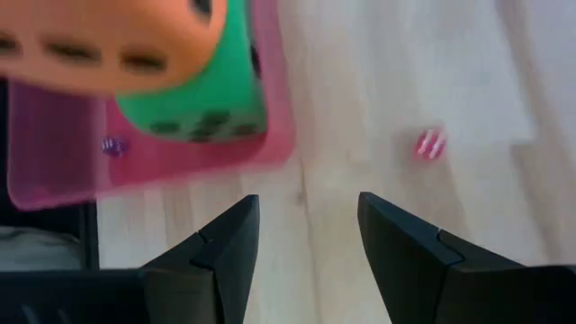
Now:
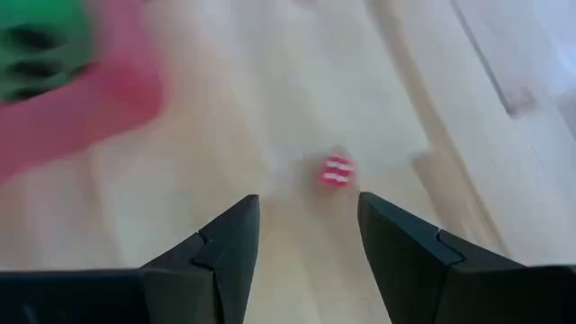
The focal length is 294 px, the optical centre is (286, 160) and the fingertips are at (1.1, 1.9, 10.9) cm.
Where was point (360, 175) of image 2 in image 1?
[453, 152]
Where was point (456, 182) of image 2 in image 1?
[556, 173]
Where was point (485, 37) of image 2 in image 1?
out of view
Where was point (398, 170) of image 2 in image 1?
[493, 153]
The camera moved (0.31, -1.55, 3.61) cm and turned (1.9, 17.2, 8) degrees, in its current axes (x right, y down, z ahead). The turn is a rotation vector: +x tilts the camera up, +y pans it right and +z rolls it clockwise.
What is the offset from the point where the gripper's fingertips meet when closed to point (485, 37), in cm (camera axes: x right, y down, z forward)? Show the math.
Same point in image 1: out of view, so can't triangulate
Estimated depth: about 16.0 cm
Right of the camera: about 11.0 cm
Down from the camera: about -6.8 cm
Offset = (right, down, depth) - fingertips = (11.0, -6.8, 16.0) - (1.1, 1.9, 10.9) = (9.9, -8.7, 5.1) cm
Between the fingers? no
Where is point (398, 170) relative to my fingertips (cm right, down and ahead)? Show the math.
Same point in image 1: (493, 153)
Lens distortion: small
Without the rotation = (493, 153) rotated by (-1.9, -17.2, -8) degrees = (379, 144)
Shift in y = 144 - 170 = -26 px
Pixels from centre = 144 - 160 = -16 px
Depth = (focal length * move down - pixels from centre * move ahead) / shift = (294 * (-1.55) - (-16) * 3.61) / (-26) = (-455.7 - (-57.76)) / (-26) = -397.94 / (-26) = 15.3 cm
Right of the camera = (x - centre x) * depth / focal length = (398 - 286) * 15.3 / 294 = 5.8 cm
Down from the camera = (y - centre y) * depth / focal length = (170 - 160) * 15.3 / 294 = 0.5 cm
Offset = (right, down, depth) - fingertips = (5.8, 0.5, 15.3) - (1.1, 1.9, 10.9) = (4.7, -1.4, 4.4) cm
Between the fingers? no
